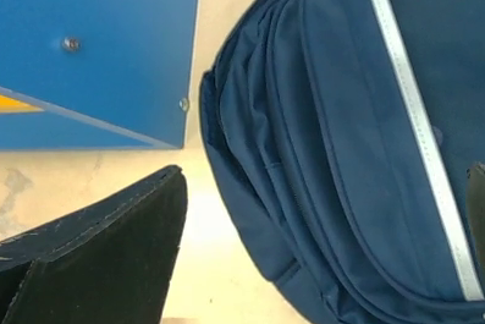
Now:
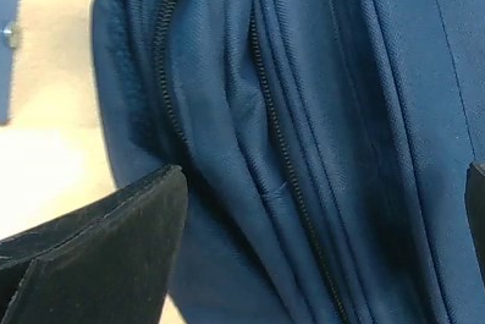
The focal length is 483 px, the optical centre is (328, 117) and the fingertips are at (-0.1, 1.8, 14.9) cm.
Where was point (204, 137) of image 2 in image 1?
[234, 140]
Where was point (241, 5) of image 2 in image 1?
[255, 75]
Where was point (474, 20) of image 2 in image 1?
[377, 60]
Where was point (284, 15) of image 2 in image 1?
[276, 76]
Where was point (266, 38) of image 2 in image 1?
[268, 89]
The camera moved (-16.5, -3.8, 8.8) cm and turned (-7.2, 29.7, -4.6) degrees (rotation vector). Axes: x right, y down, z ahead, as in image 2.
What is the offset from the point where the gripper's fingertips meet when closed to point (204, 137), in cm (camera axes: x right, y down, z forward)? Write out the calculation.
In image 1: (234, 140)
Lens distortion: small
Without the rotation = (234, 140) rotated by (7.2, -29.7, 4.6) degrees = (-88, 53)
Parallax in x = -88 − 204 = -292 px
Pixels from centre = -88 − 328 = -416 px
Depth = (focal length × move right − pixels from centre × move ahead) ÷ parallax = (483 × (-16.5) − (-416) × 8.8) ÷ (-292) = (-7969.5 − (-3660.8)) ÷ (-292) = -4308.7 ÷ (-292) = 14.8 cm
Right of the camera = (x − centre x) × depth ÷ focal length = (204 − 328) × 14.8 ÷ 483 = -3.8 cm
Down from the camera = (y − centre y) × depth ÷ focal length = (137 − 117) × 14.8 ÷ 483 = 0.6 cm
Offset = (right, down, depth) − fingertips = (-3.8, 0.6, 14.8) − (-0.1, 1.8, 14.9) = (-3.7, -1.2, -0.1) cm
Is that point where the fingertips would close? maybe
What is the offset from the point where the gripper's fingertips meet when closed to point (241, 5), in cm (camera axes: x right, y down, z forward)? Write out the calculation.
In image 1: (255, 75)
Lens distortion: small
Without the rotation = (255, 75) rotated by (7.2, -29.7, 4.6) degrees = (-51, -28)
Parallax in x = -51 − 241 = -292 px
Pixels from centre = -51 − 328 = -379 px
Depth = (focal length × move right − pixels from centre × move ahead) ÷ parallax = (483 × (-16.5) − (-379) × 8.8) ÷ (-292) = (-7969.5 − (-3335.2)) ÷ (-292) = -4634.3 ÷ (-292) = 15.9 cm
Right of the camera = (x − centre x) × depth ÷ focal length = (241 − 328) × 15.9 ÷ 483 = -2.9 cm
Down from the camera = (y − centre y) × depth ÷ focal length = (5 − 117) × 15.9 ÷ 483 = -3.7 cm
Offset = (right, down, depth) − fingertips = (-2.9, -3.7, 15.9) − (-0.1, 1.8, 14.9) = (-2.8, -5.5, 1.0) cm
Is that point where the fingertips would close? no
